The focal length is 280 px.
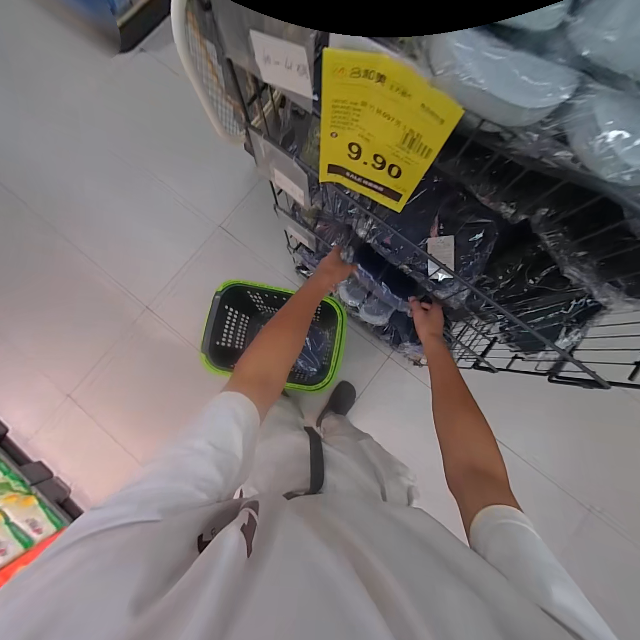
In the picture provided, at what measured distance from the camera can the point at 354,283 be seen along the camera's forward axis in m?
1.015

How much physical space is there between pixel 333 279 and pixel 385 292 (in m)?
0.190

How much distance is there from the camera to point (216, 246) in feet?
5.796

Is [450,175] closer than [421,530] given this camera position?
No

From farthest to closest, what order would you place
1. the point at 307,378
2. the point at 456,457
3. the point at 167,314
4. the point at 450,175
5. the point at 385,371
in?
the point at 167,314 > the point at 385,371 > the point at 307,378 > the point at 450,175 > the point at 456,457

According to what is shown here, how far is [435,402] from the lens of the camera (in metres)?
0.489

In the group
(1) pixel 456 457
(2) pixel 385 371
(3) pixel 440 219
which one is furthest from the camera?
(2) pixel 385 371

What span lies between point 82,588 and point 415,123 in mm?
440

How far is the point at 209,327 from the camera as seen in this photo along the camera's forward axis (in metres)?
1.070

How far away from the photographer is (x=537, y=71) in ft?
0.621

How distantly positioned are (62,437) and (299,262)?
1607 millimetres

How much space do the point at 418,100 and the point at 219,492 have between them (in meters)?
0.411

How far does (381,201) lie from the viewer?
43.1 cm

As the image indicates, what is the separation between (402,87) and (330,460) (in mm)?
529

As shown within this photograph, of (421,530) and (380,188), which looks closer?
(421,530)

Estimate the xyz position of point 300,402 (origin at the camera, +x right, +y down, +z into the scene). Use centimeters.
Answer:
(-10.1, 43.9, 146.0)

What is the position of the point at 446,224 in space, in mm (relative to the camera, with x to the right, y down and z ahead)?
(251, -190, 546)

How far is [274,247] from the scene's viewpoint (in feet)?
6.204

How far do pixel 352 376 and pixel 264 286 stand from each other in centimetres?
71.5

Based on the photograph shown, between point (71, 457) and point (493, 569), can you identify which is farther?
point (71, 457)

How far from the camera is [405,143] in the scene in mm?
307

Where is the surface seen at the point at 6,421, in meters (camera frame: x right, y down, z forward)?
(-1.646, 0.536, 1.446)

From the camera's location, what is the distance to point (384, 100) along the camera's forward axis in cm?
27.7
